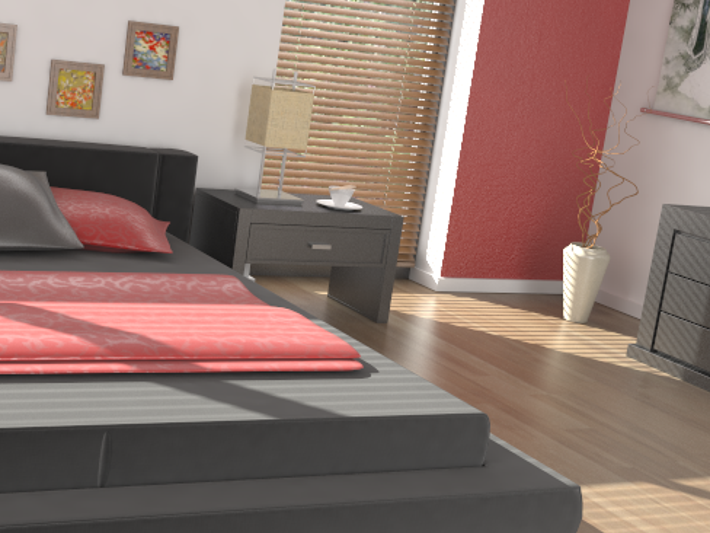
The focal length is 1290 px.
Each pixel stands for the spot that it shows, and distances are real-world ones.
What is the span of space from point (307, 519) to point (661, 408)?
84.7 inches

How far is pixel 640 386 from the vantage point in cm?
466

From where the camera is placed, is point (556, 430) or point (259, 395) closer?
point (259, 395)

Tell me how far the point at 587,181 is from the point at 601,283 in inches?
18.8

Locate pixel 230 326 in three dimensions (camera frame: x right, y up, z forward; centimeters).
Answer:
(-31, -15, 317)

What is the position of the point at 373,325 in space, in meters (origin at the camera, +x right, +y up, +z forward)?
(0.07, -0.23, 4.97)

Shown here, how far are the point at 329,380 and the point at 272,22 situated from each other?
231 cm

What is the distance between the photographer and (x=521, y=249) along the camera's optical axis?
5.99 meters

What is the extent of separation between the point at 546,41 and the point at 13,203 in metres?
2.82

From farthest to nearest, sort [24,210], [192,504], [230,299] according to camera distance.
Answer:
[24,210], [230,299], [192,504]

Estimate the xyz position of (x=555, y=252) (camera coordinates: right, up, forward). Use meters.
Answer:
(0.93, 0.07, 6.09)

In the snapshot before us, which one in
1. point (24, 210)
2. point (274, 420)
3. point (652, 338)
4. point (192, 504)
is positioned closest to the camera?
point (192, 504)

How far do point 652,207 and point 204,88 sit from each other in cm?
214

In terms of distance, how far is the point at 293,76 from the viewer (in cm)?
538

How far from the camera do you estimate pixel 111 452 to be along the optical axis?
2492 millimetres

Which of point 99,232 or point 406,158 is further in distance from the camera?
point 406,158

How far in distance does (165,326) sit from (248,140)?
1.90 m

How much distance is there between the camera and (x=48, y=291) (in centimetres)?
333

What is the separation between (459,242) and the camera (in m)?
5.80

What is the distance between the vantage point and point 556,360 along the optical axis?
191 inches

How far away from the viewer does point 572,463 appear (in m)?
3.69

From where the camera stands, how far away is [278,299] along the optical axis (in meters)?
3.78

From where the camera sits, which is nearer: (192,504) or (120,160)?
(192,504)
